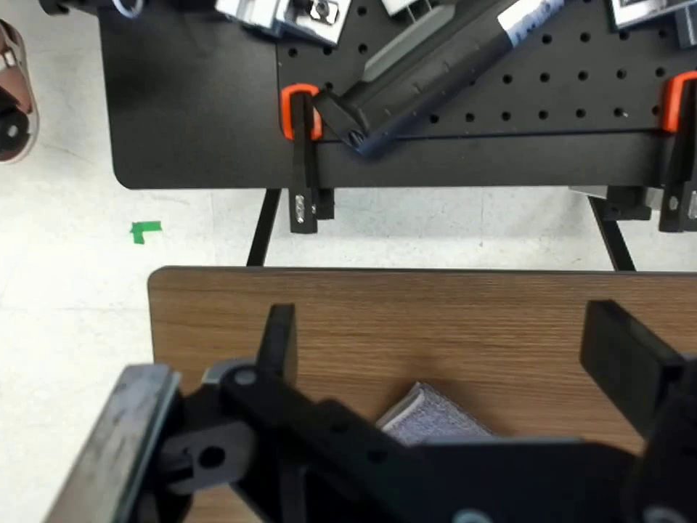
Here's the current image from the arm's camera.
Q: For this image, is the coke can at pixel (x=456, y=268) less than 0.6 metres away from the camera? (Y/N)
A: coke can not visible
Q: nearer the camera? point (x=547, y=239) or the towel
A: towel
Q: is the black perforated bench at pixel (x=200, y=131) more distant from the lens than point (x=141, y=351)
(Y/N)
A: N
